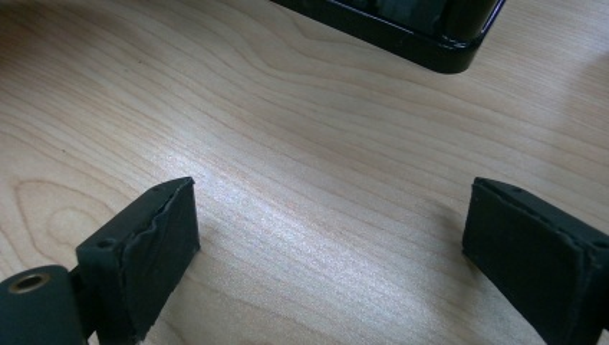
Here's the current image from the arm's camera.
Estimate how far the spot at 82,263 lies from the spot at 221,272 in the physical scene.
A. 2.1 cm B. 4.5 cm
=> B.
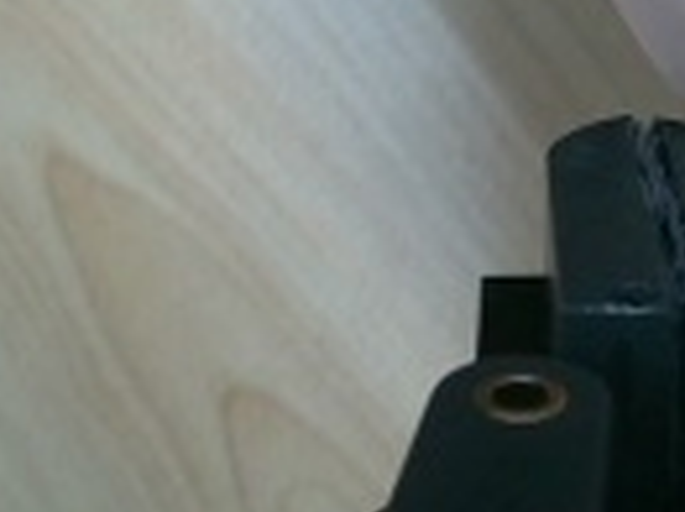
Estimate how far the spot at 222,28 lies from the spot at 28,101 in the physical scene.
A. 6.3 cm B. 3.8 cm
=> B.
